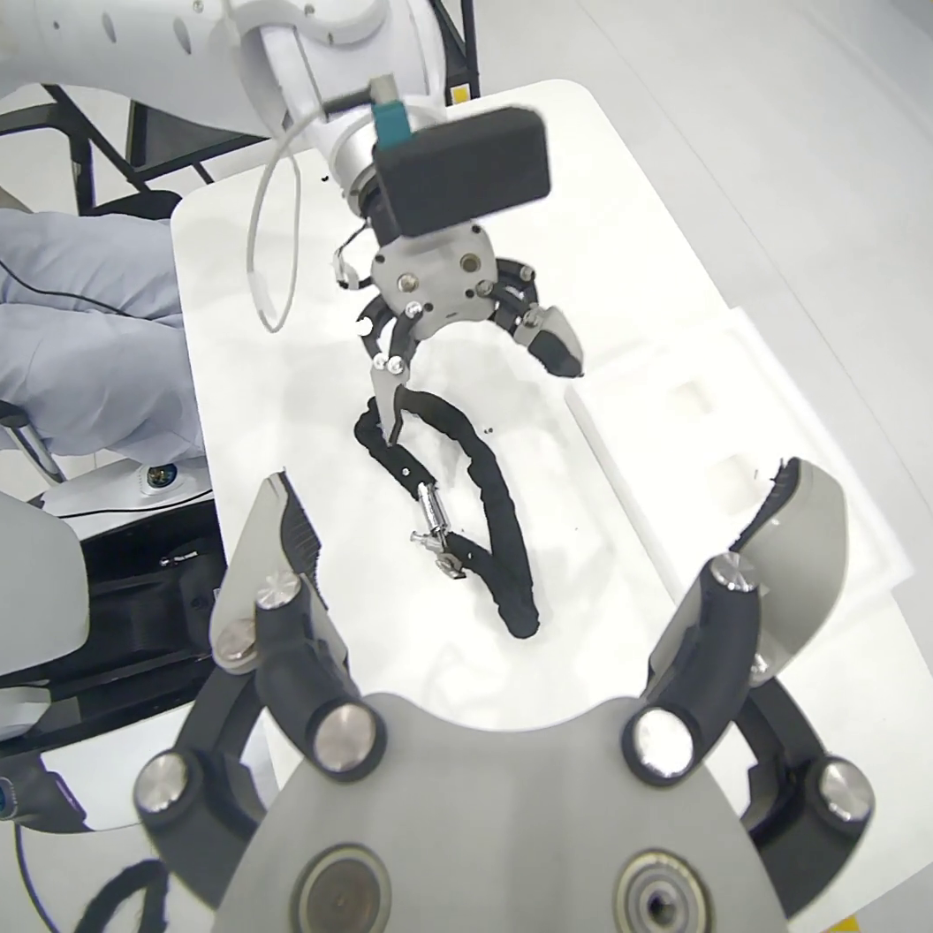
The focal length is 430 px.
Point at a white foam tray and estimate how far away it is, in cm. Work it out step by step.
Pixel: (693, 422)
Endpoints: (643, 544), (825, 429)
Size in the image = sqrt((825 - 643)^2 + (544 - 429)^2) = 215 px
Physical size: about 21.2 cm
Distance = focal length * physical size / size in the image = 430 * 21.2 / 215 = 42.4 cm
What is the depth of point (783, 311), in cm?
116.8
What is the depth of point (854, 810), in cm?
6.1
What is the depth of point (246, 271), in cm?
45.5
